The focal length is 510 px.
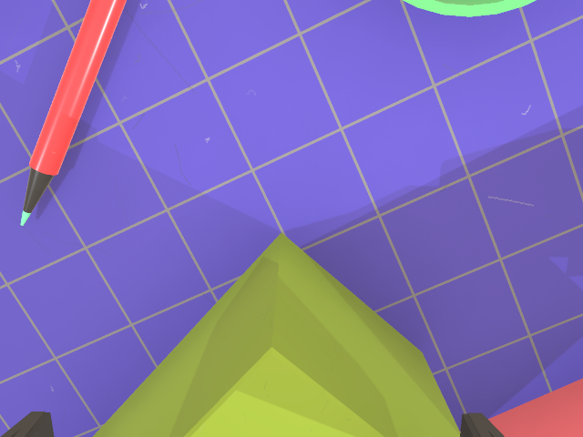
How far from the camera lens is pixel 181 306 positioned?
7.57 inches

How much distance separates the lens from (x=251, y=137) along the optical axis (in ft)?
0.577

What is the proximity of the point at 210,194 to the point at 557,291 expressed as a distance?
0.437 ft

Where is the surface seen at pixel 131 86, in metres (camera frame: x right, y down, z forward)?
(-0.054, -0.045, 0.172)

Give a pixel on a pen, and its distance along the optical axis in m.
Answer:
(71,97), 0.164 m

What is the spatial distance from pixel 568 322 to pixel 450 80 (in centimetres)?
10.3

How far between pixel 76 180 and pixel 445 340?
14.9 cm

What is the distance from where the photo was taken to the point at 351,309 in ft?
0.560

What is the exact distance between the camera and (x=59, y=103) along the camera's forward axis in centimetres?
16.4

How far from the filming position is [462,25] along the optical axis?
0.166 meters

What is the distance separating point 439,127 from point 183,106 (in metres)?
0.088

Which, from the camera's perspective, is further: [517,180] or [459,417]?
[459,417]

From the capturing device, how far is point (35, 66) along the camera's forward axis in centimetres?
17.0

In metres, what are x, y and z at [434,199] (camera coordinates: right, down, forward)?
(0.051, -0.007, 0.181)

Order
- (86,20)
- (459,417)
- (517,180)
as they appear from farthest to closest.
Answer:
(459,417) > (517,180) > (86,20)

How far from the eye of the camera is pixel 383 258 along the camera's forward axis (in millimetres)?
187

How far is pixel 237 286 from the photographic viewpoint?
18.0cm
